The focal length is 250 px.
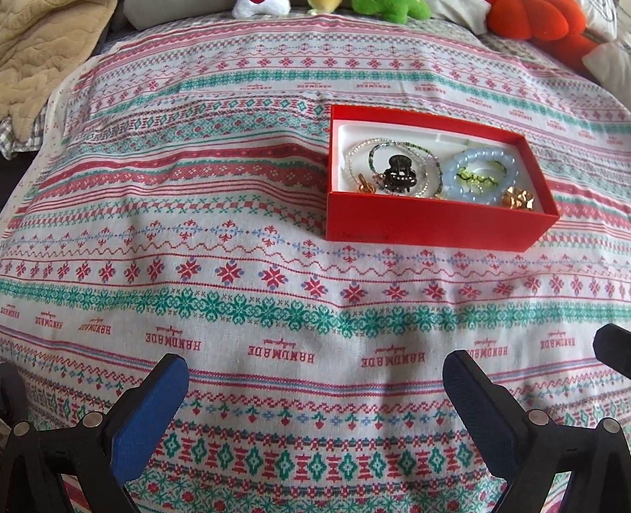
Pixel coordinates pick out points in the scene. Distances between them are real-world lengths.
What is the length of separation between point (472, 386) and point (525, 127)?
0.433m

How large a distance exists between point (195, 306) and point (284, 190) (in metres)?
0.125

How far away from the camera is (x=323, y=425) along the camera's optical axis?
16.1 centimetres

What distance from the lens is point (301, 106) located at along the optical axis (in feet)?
0.977

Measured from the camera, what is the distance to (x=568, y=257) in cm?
23.2

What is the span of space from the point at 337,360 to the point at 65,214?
33.0 cm

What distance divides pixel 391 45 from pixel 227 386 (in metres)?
0.481

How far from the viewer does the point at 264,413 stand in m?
0.164

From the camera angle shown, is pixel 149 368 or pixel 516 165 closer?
pixel 149 368

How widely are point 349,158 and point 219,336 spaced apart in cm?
16.4

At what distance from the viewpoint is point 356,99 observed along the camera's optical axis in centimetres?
30.7

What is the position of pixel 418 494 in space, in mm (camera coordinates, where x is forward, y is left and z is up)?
(136, -66, -152)

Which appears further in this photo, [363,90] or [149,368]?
[363,90]

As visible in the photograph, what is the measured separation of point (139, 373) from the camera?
170 mm

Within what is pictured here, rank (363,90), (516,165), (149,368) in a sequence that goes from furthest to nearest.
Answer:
(363,90), (516,165), (149,368)

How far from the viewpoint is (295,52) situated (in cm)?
36.7

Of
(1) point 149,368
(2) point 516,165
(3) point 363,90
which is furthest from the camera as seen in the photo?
(3) point 363,90

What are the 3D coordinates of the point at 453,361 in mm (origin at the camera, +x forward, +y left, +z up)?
(95, -50, -38)

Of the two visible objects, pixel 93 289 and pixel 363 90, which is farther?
pixel 363 90

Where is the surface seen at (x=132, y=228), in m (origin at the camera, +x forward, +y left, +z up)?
(0.229, 0.164, 0.026)

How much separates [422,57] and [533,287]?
0.354 m

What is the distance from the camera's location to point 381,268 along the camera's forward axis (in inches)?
8.95

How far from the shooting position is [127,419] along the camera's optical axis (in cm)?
6.1
